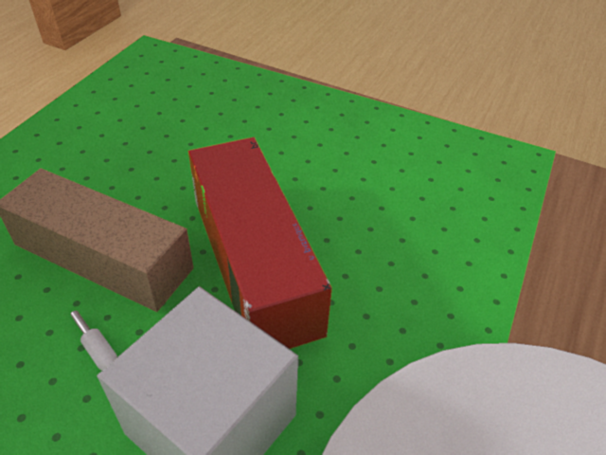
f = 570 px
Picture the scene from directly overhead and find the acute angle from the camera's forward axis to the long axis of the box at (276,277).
Approx. 22°

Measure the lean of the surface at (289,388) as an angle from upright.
Approx. 0°

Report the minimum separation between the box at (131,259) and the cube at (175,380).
Approx. 3.7 centimetres

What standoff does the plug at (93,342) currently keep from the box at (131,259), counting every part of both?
Approx. 2.0 centimetres

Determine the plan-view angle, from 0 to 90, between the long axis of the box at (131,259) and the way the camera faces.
Approx. 65°

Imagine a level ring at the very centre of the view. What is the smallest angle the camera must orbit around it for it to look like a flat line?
Approx. 47°

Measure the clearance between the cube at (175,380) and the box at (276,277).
Approx. 0.9 centimetres

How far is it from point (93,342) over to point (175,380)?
Approx. 8.0 centimetres

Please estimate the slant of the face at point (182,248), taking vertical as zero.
Approx. 0°

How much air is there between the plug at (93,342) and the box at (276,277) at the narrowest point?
Approx. 6.0 centimetres

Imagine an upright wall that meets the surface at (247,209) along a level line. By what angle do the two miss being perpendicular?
Approx. 0°

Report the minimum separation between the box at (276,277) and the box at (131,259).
Approx. 1.3 centimetres

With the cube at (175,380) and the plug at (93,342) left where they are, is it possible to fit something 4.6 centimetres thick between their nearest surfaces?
No

